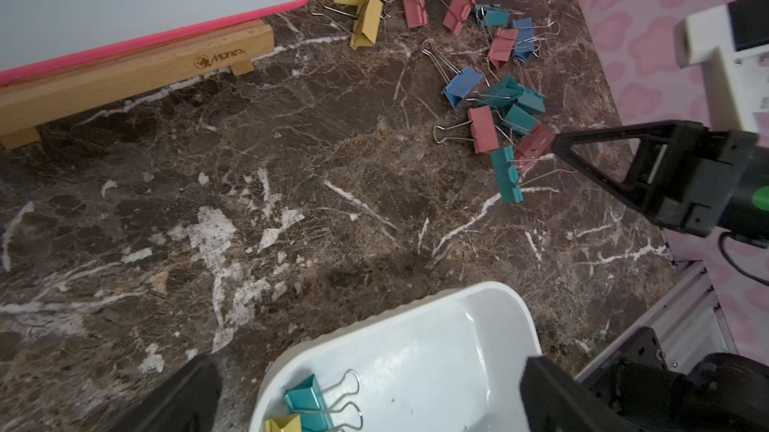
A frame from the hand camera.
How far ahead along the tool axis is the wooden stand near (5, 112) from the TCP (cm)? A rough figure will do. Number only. 11
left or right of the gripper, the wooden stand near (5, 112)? left
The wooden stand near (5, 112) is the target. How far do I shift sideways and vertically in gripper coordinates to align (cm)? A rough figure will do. left 20; up 4
